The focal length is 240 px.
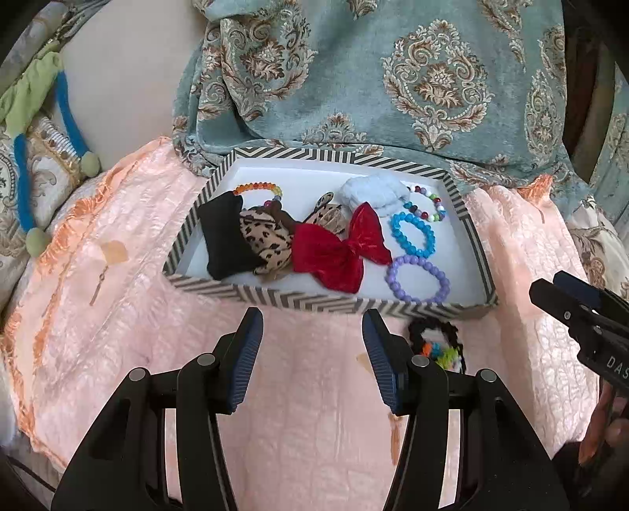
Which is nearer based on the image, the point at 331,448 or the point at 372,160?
the point at 331,448

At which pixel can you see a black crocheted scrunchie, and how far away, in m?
[438, 348], 0.182 m

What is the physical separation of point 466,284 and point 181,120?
488 mm

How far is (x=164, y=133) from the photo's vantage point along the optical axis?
425mm

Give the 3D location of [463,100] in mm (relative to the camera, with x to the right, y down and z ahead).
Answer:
(268, -278, 299)

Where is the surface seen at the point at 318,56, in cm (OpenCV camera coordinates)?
(1.0, -31.2, 28.1)

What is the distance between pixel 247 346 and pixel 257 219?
0.509ft

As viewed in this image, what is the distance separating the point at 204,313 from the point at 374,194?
225 mm

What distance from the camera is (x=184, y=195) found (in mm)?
321

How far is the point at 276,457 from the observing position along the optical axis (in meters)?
0.135

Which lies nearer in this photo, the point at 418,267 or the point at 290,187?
the point at 418,267

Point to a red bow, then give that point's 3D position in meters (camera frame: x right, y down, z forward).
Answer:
(338, 252), at (0.026, -0.005, 0.233)

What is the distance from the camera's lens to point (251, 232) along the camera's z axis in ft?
0.750

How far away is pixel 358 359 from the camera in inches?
7.52

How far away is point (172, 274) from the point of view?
0.198 metres

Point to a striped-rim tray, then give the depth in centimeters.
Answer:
(275, 297), 20.1 centimeters

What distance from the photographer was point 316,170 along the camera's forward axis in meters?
0.344

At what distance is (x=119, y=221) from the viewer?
0.284 m

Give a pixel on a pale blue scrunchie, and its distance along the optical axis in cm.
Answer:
(374, 193), 27.3 cm

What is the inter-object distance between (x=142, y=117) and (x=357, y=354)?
0.618 metres

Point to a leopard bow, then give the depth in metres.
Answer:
(263, 240), 0.225 metres

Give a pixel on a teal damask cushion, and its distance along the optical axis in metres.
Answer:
(393, 79), 0.302 metres

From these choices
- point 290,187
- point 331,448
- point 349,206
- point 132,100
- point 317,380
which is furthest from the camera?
point 132,100
